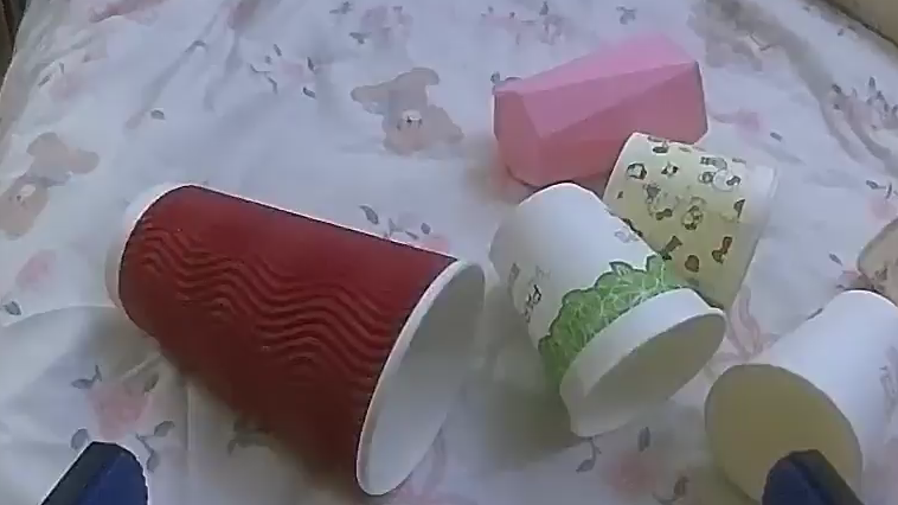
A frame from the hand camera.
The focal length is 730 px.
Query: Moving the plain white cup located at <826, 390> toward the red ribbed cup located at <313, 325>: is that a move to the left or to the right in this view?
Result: Left.
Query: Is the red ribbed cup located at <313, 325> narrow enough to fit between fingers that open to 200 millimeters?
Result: Yes.
